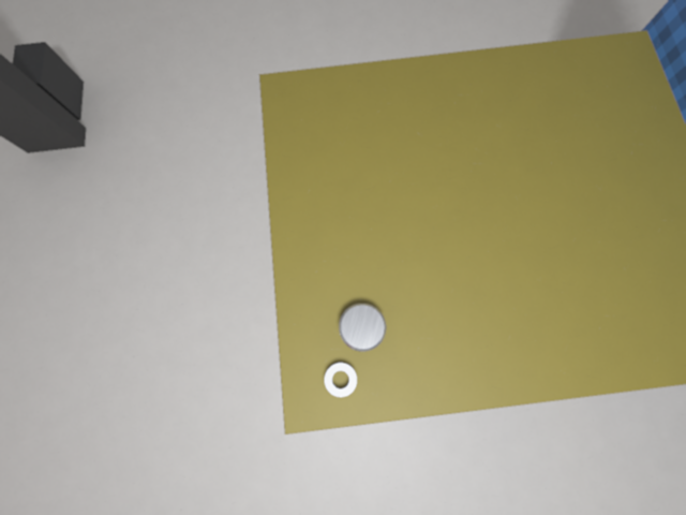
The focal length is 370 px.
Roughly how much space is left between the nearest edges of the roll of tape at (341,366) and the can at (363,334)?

About 29 mm.

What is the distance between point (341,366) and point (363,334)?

About 70 mm.

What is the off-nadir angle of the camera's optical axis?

About 15 deg.

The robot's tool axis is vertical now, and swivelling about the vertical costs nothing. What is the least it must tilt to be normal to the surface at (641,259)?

About 0 deg.

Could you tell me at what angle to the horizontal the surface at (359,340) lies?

About 0 deg.

